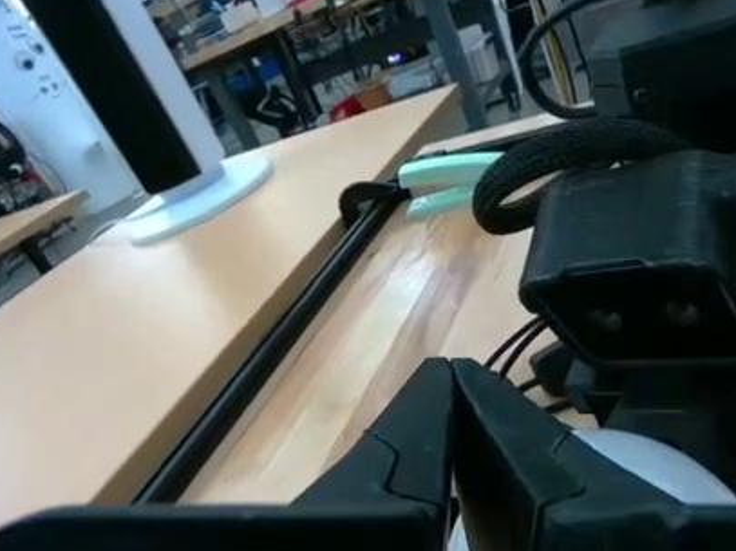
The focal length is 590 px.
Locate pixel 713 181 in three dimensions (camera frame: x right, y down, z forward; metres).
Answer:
(0.076, -0.021, 0.124)

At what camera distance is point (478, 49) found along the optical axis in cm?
253.8

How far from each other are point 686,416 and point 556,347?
0.183m

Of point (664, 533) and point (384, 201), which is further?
point (384, 201)

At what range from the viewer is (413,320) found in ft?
1.514

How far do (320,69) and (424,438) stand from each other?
10.804ft

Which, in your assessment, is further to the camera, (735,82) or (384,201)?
(384,201)

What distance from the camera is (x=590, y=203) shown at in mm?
140

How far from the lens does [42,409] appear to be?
61.6 cm

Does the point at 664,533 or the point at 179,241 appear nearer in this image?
the point at 664,533

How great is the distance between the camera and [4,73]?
506.9 centimetres

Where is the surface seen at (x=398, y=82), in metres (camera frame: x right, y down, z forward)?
(0.151, -0.926, 2.807)

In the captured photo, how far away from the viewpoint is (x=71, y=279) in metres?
1.049

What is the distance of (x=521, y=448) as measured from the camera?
6.9cm

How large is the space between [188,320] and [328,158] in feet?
1.518

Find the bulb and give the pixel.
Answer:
(655, 472)

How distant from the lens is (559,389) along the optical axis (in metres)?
0.324

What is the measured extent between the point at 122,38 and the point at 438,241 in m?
0.667
